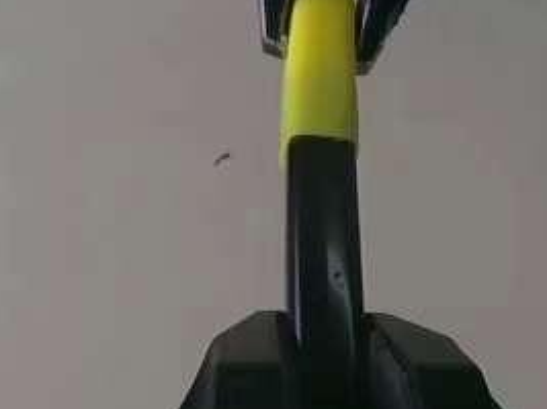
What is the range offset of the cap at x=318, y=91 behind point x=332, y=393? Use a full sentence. The difference in camera distance, the cap at x=318, y=91 minus point x=332, y=393, is 2.3 centimeters.
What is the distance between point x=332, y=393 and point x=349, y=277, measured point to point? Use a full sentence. Measured point to point, point x=332, y=393 and point x=349, y=277 are 1.5 centimeters apart.
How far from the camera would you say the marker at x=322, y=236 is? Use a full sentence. The range from the camera to the marker at x=322, y=236 is 9.5 centimeters.
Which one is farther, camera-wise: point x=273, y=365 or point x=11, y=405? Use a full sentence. Ranking point x=273, y=365 and point x=11, y=405 by depth, the farther comes out as point x=11, y=405.
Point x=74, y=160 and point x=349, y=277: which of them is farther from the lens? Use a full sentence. Of point x=74, y=160 and point x=349, y=277, the one with the larger depth is point x=74, y=160.
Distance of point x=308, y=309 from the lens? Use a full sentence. Seen from the camera, point x=308, y=309 lies at a depth of 8.9 centimeters.
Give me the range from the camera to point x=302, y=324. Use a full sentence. Seen from the camera, point x=302, y=324 lies at a depth of 8.8 centimeters.
